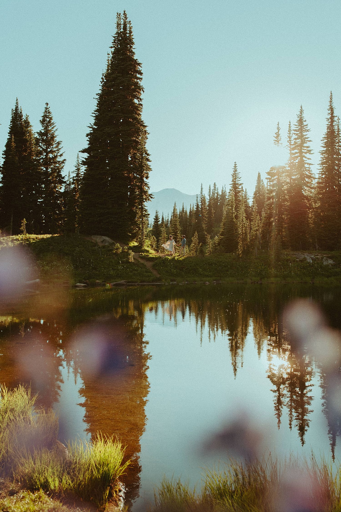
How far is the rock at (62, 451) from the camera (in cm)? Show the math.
Endpoints: (55, 444), (68, 457)
Physical span: about 24.7 cm
Apparent span = sqrt((68 - 55)^2 + (457 - 444)^2) = 18 px
Focal length: about 350 px
Distance from the camera = focal length * physical span / apparent span = 350 * 24.7 / 18 = 480.3 cm
